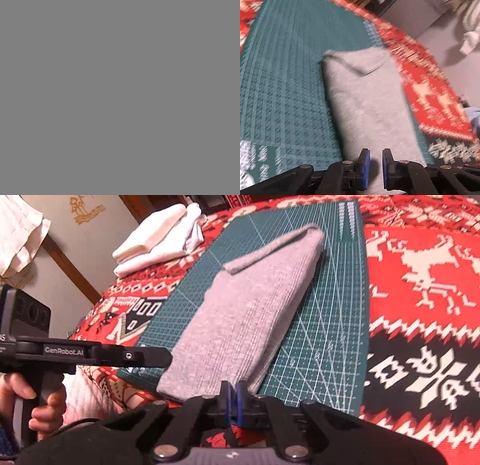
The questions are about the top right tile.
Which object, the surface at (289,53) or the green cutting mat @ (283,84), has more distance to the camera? Comparing the surface at (289,53) with the green cutting mat @ (283,84), the object at greater depth is the surface at (289,53).
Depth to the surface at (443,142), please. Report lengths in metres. The estimated depth of the surface at (443,142) from the camera is 0.363 metres.
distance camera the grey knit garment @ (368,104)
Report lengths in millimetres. Looking through the camera, the grey knit garment @ (368,104) is about 223 millimetres away.
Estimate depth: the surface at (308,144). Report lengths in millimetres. The estimated depth of the surface at (308,144) from the camera is 183 millimetres.
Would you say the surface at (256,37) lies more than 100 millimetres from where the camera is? Yes
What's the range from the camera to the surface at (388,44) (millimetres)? In this image, the depth of the surface at (388,44) is roughly 500 millimetres.
